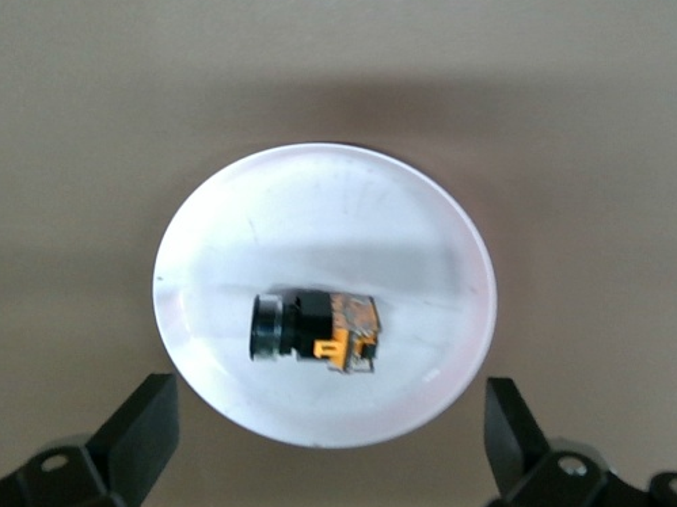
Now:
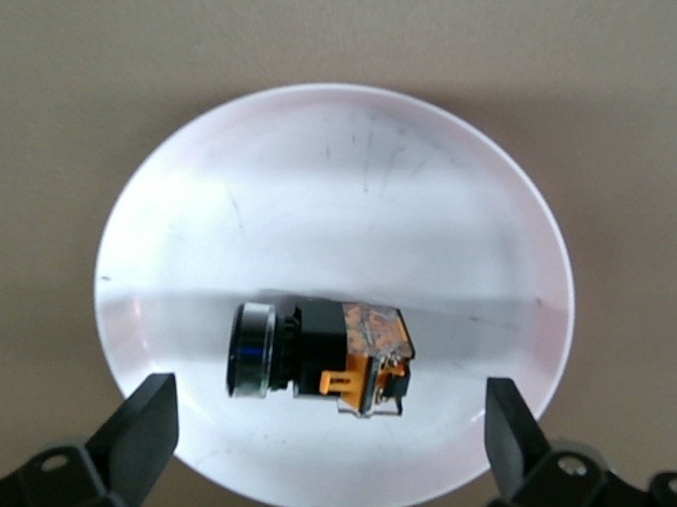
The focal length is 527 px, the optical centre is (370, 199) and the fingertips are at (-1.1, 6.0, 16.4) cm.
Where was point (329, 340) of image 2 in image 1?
[321, 320]
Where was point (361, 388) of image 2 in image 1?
[344, 353]
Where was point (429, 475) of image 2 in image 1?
[397, 417]
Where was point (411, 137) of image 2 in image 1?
[377, 175]
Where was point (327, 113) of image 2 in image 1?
[317, 158]
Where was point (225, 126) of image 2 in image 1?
[243, 170]
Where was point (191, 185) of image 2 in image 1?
[219, 211]
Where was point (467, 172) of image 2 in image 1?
[418, 198]
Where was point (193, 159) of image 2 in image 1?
[221, 193]
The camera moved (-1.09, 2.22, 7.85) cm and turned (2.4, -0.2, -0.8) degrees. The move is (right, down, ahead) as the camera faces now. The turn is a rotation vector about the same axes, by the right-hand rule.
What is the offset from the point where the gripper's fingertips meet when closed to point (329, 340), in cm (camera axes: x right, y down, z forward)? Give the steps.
In image 1: (321, 320)
Lens distortion: small, but the shift is too small to rely on once the turn is undone
Depth ≈ 19.0 cm
Right of the camera = (x − centre x) × depth / focal length = (329 − 370) × 19.0 / 527 = -1.5 cm
Down from the camera = (y − centre y) × depth / focal length = (340 − 199) × 19.0 / 527 = 5.1 cm
Offset = (right, down, depth) − fingertips = (-1.5, 5.1, 19.0) − (-1.1, 6.0, 16.4) = (-0.4, -0.9, 2.6) cm
Is that point where the fingertips would close? no
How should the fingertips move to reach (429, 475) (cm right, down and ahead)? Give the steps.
In image 1: (397, 417)
Lens distortion: small
Corrected for the turn = (397, 417) rotated by (-2.4, 0.2, 0.8) degrees = (396, 444)
Parallax in x = 396 − 429 = -33 px
Pixels from centre = 396 − 370 = 26 px
Depth = (focal length × move right − pixels from centre × move ahead) / parallax = (527 × (-1.09) − 26 × 7.85) / (-33) = (-574.43 − 204.1) / (-33) = -778.53 / (-33) = 23.6 cm
Right of the camera = (x − centre x) × depth / focal length = (429 − 370) × 23.6 / 527 = 2.6 cm
Down from the camera = (y − centre y) × depth / focal length = (475 − 199) × 23.6 / 527 = 12.4 cm
Offset = (right, down, depth) − fingertips = (2.6, 12.4, 23.6) − (-1.1, 6.0, 16.4) = (3.7, 6.4, 7.2) cm
Is that point where the fingertips would close? no
